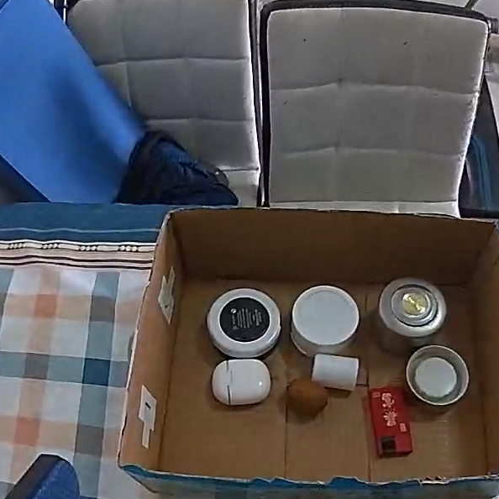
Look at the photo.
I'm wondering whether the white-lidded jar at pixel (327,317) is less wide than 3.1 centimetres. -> no
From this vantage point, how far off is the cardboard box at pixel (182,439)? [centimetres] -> ~47.8 centimetres
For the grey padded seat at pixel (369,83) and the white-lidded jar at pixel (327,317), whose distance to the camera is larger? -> the grey padded seat
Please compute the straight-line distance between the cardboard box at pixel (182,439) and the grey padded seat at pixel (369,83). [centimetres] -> ~68.0 centimetres
